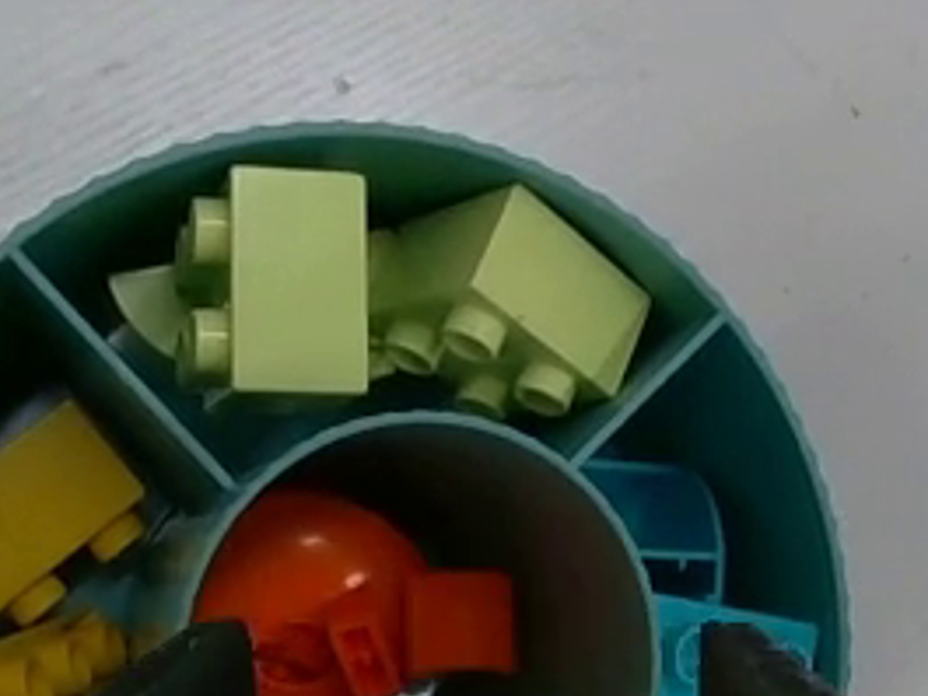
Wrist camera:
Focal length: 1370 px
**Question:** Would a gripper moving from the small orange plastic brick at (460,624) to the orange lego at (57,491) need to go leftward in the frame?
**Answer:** yes

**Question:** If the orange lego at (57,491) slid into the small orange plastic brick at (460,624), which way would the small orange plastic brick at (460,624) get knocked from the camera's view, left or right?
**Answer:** right

